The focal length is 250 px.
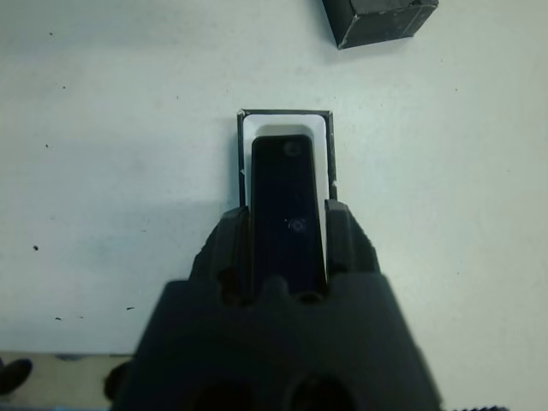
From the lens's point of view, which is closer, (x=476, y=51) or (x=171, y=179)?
(x=171, y=179)

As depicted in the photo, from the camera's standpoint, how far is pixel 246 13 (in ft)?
0.51

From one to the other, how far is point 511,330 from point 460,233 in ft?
0.25

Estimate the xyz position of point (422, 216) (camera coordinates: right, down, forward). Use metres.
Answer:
(0.091, -0.002, 0.165)

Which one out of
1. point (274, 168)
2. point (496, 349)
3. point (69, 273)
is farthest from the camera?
point (496, 349)

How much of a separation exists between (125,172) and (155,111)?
39mm

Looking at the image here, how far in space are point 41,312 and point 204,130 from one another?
133 mm

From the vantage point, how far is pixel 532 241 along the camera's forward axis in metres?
0.17

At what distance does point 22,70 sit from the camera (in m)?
0.14

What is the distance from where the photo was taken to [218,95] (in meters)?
0.15

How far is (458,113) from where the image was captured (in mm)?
172

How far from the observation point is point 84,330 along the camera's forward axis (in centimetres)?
13.6

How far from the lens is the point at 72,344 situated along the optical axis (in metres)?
0.14

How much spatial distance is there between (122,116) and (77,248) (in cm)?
7.8

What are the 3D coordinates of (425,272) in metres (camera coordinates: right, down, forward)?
(0.091, 0.034, 0.163)

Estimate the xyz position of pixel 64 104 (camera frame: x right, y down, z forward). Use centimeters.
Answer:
(-12.3, -6.5, 14.0)

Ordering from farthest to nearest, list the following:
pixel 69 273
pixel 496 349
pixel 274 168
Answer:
pixel 496 349, pixel 69 273, pixel 274 168

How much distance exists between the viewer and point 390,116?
6.50 inches

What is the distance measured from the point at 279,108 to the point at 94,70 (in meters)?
0.11

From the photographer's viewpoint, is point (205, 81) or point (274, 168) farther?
point (205, 81)

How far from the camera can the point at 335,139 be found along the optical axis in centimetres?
15.9

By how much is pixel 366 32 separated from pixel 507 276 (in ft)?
0.61

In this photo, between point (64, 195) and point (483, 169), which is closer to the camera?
point (64, 195)
